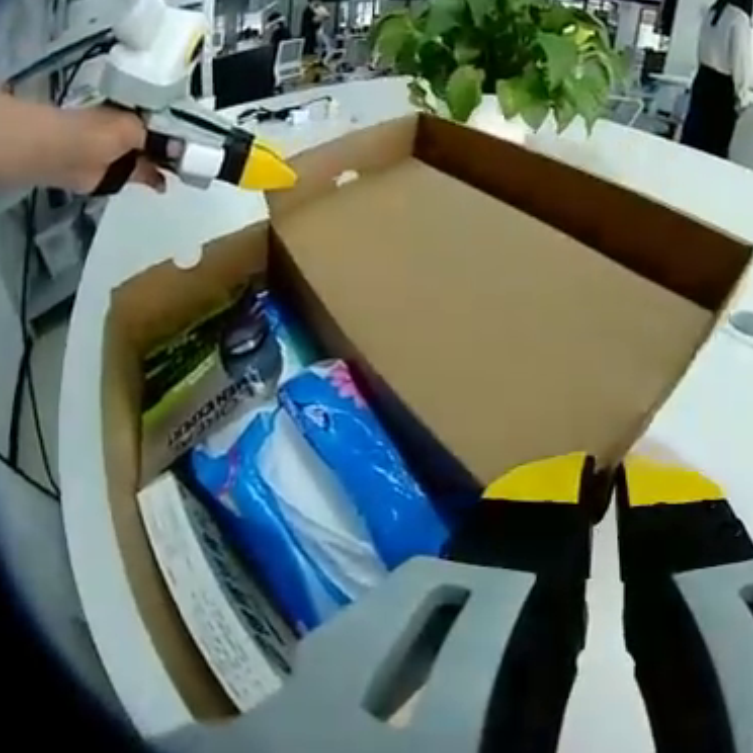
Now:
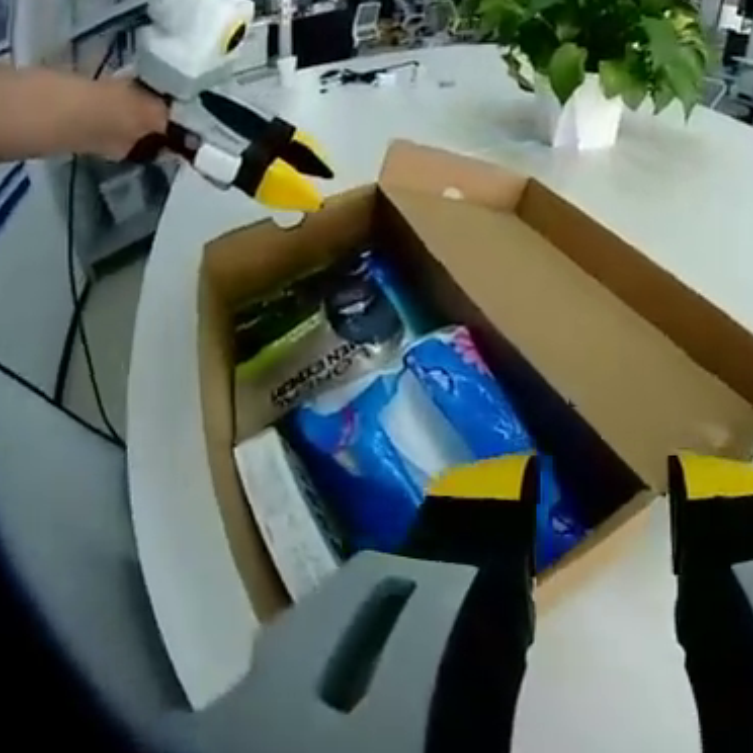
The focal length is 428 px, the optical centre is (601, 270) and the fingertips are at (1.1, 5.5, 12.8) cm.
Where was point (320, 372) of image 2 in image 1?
[210, 413]
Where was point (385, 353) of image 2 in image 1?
[267, 390]
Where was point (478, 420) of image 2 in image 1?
[354, 453]
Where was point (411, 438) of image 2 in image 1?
[287, 475]
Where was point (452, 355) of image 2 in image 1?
[328, 389]
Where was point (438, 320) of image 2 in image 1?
[318, 355]
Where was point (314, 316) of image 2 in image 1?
[209, 358]
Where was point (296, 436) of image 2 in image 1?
[192, 480]
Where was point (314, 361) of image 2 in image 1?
[205, 402]
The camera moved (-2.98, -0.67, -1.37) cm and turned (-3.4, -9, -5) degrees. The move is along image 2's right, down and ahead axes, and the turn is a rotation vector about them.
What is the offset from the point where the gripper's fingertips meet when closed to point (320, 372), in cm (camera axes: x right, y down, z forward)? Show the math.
In image 1: (210, 413)
Lens distortion: too large to triangulate
Depth by eye ~ 18.0 cm
Right of the camera ~ -14.4 cm
Down from the camera ~ 5.2 cm
From the fingertips = (right, down, depth) - fingertips = (-14.4, 5.2, 18.0) - (1.1, 5.5, 12.8) = (-15.5, -0.3, 5.2) cm
Between the fingers? no
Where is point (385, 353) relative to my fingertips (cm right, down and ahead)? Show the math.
In image 1: (267, 390)
Lens distortion: too large to triangulate
Depth by eye ~ 18.9 cm
Right of the camera ~ -10.6 cm
Down from the camera ~ 4.1 cm
From the fingertips = (right, down, depth) - fingertips = (-10.6, 4.1, 18.9) - (1.1, 5.5, 12.8) = (-11.7, -1.4, 6.1) cm
Between the fingers? no
